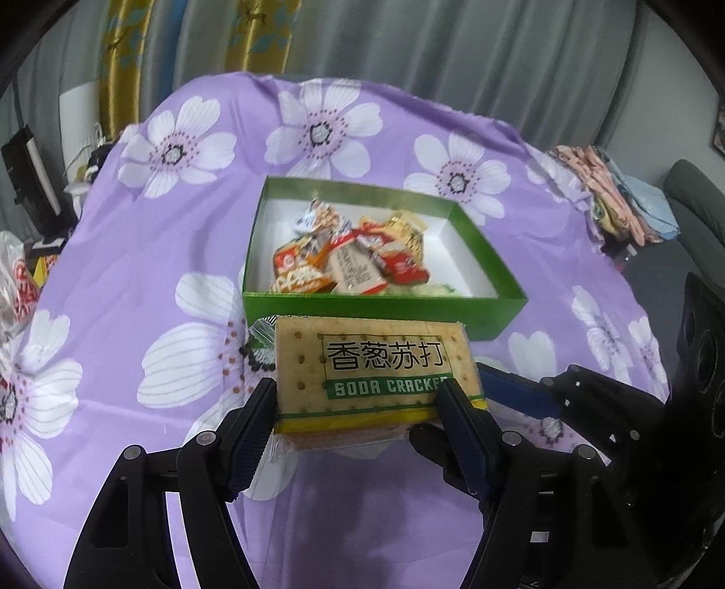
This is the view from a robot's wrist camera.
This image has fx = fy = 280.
Camera-to-surface at <198, 235> range? Reply in plain English.
The z-distance from the camera to the surface at <198, 235> is 293 millimeters.
What distance separates the surface at <489, 307> from the camera? Reply in plain English.
Measured from the camera, the surface at <489, 307> is 245 millimeters away.
Along the viewing direction, how far away is the surface at <353, 176>? Reply in plain English.
Relative to the camera, the surface at <353, 176> sits at a depth of 507 millimeters.
the surface at <338, 387> vs the surface at <209, 278>, which is further away
Reply in plain English.
When the surface at <338, 387> and the surface at <209, 278> are compared by camera distance, the farther is the surface at <209, 278>.
Distance between the surface at <198, 235> and the surface at <489, 307> please
Reply in plain English.
The direct distance between the surface at <198, 235> and the surface at <489, 307> works out to 336 millimeters.
Of the two, the surface at <207, 155> and the surface at <462, 372>, which is closest to the camera? Reply in plain English.
In the depth comparison of the surface at <207, 155> and the surface at <462, 372>, the closer one is the surface at <462, 372>.
What distance is there between the surface at <338, 387> and the surface at <209, 278>? Reply in plain English.
The surface at <338, 387> and the surface at <209, 278> are 223 millimeters apart.
